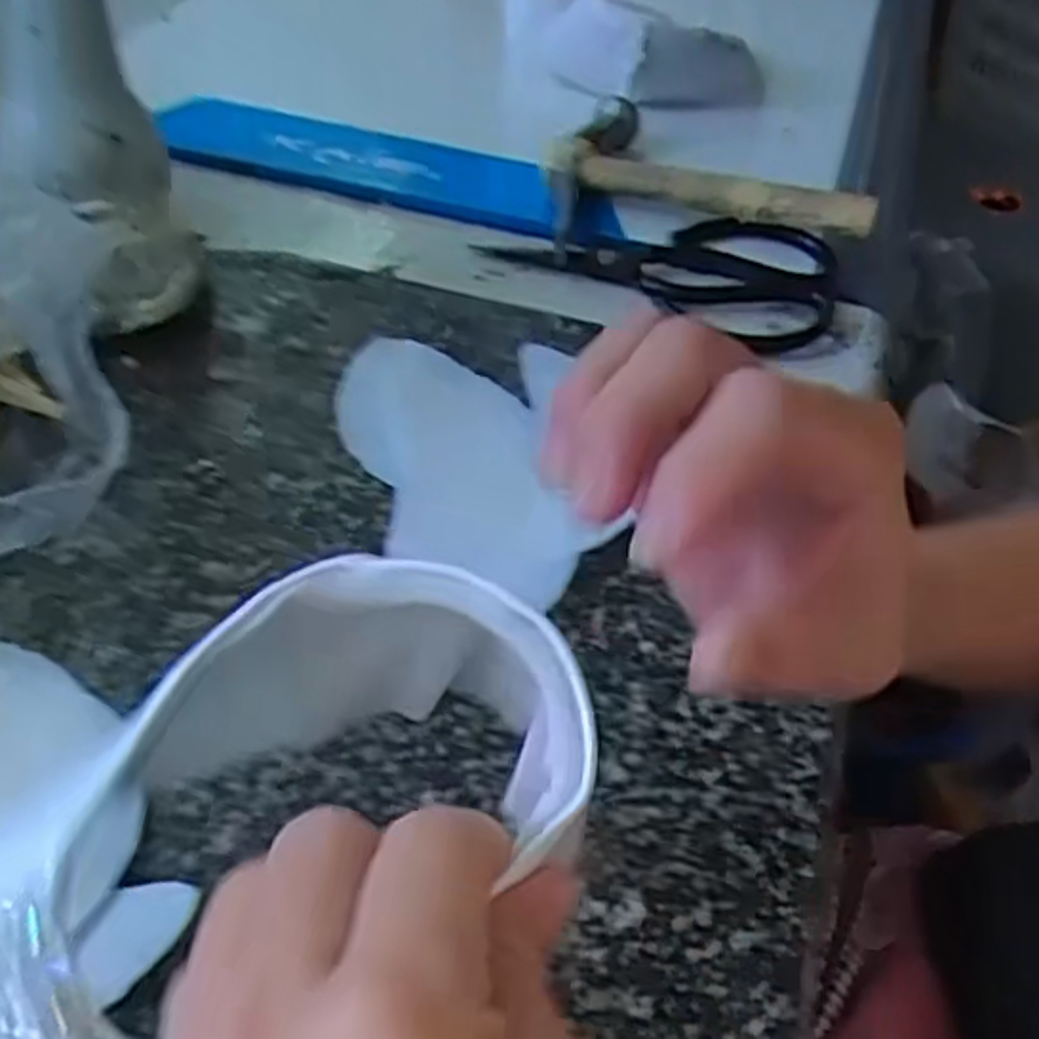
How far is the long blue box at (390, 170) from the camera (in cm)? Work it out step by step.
Edges: (155, 123), (618, 218)
Actual span ≈ 28.0 cm
Apparent span = √((618 - 155)² + (218 - 123)²) = 473 px
Focal length ≈ 1070 px
Depth = focal length · actual span / apparent span = 1070 · 28.0 / 473 = 63.3 cm
